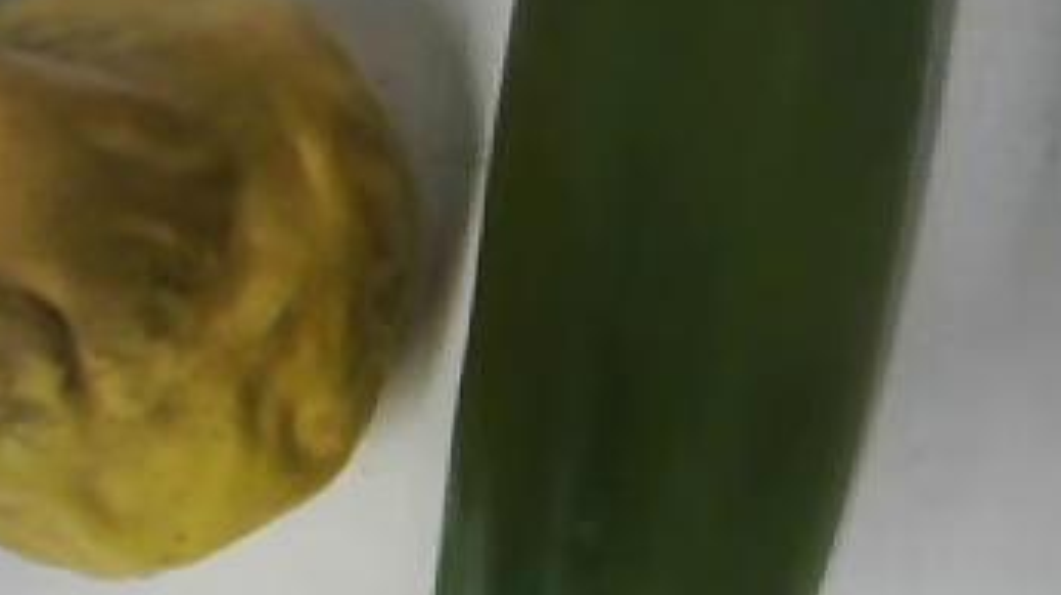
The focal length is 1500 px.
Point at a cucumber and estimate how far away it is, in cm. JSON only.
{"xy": [706, 139], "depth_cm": 15.4}
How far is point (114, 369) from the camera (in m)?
0.155
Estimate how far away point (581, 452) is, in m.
0.160
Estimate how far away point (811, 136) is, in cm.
15.6
